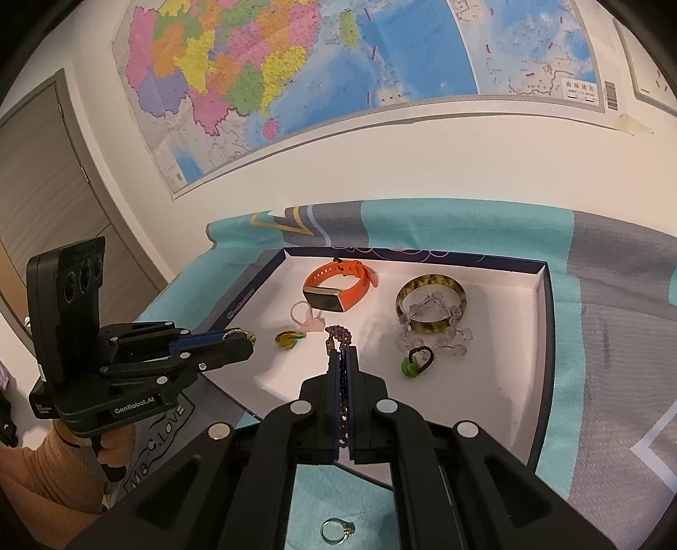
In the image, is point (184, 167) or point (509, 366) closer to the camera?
point (509, 366)

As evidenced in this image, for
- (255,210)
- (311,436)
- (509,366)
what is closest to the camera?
(311,436)

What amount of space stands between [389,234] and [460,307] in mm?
151

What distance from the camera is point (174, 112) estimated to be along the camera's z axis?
0.360 metres

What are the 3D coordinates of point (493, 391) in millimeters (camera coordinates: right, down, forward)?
(103, 66, 143)

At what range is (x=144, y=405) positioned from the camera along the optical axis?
9.9 centimetres

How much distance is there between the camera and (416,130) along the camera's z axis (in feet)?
0.738

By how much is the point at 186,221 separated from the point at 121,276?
30.83 inches

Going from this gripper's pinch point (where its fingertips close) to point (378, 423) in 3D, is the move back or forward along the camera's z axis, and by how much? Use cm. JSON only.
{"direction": "back", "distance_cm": 5.5}

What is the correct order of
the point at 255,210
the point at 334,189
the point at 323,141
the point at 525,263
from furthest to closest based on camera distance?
the point at 255,210 > the point at 334,189 > the point at 323,141 > the point at 525,263

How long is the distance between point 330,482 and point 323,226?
1.046 ft

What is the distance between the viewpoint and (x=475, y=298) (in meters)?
0.201

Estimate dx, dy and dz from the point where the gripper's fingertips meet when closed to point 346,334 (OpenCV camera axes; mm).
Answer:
(2, -15, 4)

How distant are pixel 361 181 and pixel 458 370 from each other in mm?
248

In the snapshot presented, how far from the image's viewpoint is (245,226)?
47.0 centimetres

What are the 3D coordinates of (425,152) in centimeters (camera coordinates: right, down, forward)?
(9.1, -15.1, 23.8)

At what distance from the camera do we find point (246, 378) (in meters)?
0.226

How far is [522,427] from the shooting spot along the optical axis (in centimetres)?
11.6

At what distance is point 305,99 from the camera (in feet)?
0.829

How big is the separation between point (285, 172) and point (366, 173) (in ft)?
0.451

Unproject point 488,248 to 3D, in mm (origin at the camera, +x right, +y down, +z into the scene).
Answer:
(160, -48, 246)

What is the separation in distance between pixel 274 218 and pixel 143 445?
38.9 centimetres

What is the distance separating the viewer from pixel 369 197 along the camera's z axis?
31.8 cm

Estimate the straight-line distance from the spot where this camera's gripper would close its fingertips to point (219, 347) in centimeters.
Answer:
8.9

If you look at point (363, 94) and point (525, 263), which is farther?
point (363, 94)

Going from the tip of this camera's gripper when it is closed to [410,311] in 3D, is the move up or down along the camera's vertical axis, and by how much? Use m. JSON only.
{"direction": "up", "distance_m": 0.021}
